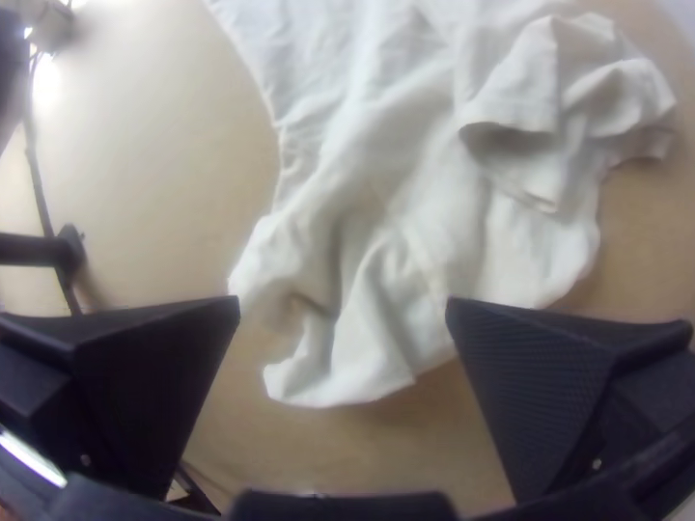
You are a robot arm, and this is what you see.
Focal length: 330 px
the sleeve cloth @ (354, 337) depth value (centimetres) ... 18.1
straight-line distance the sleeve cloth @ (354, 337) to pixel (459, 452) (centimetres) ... 13.5
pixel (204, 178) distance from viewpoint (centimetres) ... 22.5
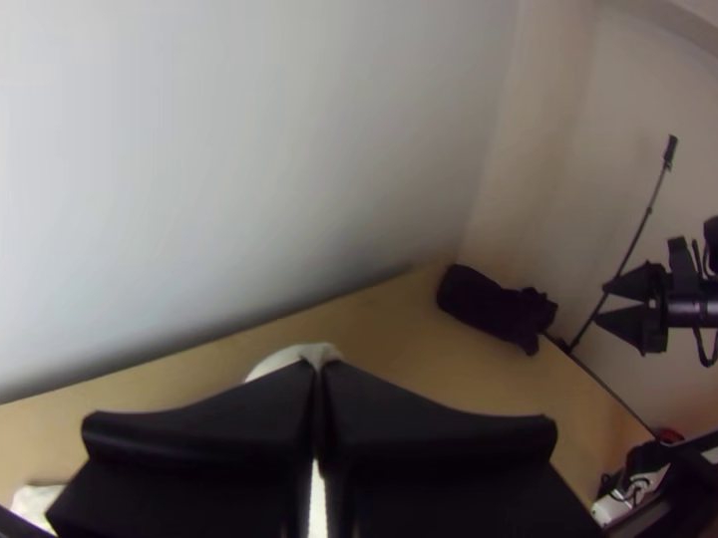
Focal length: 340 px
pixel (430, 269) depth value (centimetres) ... 88.3
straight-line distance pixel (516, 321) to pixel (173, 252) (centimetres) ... 66.9
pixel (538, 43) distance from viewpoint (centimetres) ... 91.9
